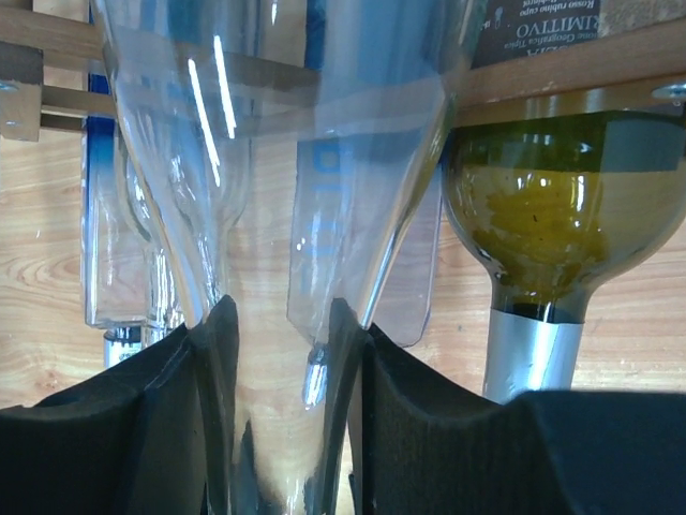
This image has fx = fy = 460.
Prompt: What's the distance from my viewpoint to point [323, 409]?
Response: Point [323, 409] sits about 0.112 m away.

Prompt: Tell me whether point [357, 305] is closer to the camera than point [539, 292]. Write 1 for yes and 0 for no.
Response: 1

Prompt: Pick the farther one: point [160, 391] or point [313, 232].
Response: Point [313, 232], I'd say.

